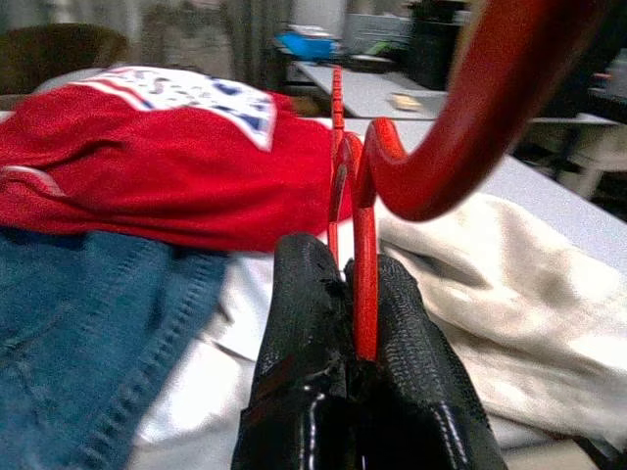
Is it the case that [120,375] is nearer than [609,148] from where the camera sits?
Yes

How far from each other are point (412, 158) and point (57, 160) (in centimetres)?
37.3

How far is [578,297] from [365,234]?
22.7 centimetres

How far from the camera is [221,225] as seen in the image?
0.272 m

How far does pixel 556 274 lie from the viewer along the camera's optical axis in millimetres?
254

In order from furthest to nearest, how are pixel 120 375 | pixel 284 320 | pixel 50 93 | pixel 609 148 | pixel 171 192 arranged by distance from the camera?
pixel 609 148 → pixel 50 93 → pixel 171 192 → pixel 120 375 → pixel 284 320

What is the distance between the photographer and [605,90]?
3.207ft

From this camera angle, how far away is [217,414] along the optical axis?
218mm

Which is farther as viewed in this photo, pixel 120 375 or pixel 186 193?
pixel 186 193

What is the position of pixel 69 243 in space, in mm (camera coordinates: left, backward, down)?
(177, -287, 9)

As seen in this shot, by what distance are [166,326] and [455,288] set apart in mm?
202

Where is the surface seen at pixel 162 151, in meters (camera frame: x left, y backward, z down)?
(0.108, -0.285, -0.056)

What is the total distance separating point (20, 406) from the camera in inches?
8.35

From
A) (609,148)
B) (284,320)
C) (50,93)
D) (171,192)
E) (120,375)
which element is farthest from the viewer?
(609,148)

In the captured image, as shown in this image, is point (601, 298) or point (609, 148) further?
point (609, 148)

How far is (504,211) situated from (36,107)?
1.433 feet

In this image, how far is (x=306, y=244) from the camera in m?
0.083

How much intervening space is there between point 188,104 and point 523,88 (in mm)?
403

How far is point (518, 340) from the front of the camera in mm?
244

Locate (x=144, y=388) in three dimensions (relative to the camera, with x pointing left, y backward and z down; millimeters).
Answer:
(85, -201, 80)

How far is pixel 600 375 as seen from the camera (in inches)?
8.59

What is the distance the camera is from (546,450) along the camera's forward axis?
0.780ft

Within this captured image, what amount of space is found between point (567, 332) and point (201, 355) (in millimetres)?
213
